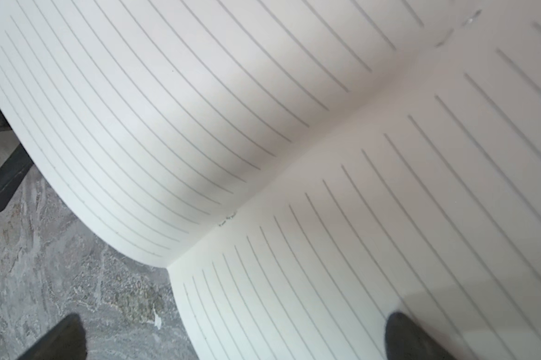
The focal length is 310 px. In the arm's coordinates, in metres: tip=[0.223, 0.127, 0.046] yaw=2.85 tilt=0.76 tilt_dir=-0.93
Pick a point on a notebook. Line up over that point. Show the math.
Notebook: pixel (355, 96)
Going straight down, the gripper lands at: (297, 288)
Error right in the image ≈ 0.025 m
Error up in the image ≈ 0.068 m
Image right, in the arm's axes = (cos(yaw), sin(yaw)) = (cos(2.85), sin(2.85)) = (-0.958, 0.287)
Image up, in the arm's axes = (-sin(yaw), cos(yaw)) = (-0.287, -0.958)
Move = error right * image right + error up * image up = 0.025 * (-0.958, 0.287) + 0.068 * (-0.287, -0.958) = (-0.043, -0.058) m
Goal = tip + move = (0.223, 0.127) + (-0.043, -0.058) = (0.180, 0.069) m
Distance to move = sqrt((-0.043)^2 + (-0.058)^2) = 0.072 m
Already lined up (within 0.02 m)? 0.072 >= 0.02, so no
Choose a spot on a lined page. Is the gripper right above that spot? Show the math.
Lined page: pixel (201, 13)
Going straight down, the gripper lands at: (297, 288)
Error right in the image ≈ -0.009 m
Error up in the image ≈ 0.089 m
Image right, in the arm's axes = (cos(yaw), sin(yaw)) = (cos(2.85), sin(2.85)) = (-0.958, 0.287)
Image up, in the arm's axes = (-sin(yaw), cos(yaw)) = (-0.287, -0.958)
Move = error right * image right + error up * image up = -0.009 * (-0.958, 0.287) + 0.089 * (-0.287, -0.958) = (-0.017, -0.088) m
Goal = tip + move = (0.223, 0.127) + (-0.017, -0.088) = (0.206, 0.039) m
Distance to move = sqrt((-0.017)^2 + (-0.088)^2) = 0.090 m
Lined up (within 0.02 m)? 0.090 >= 0.02, so no
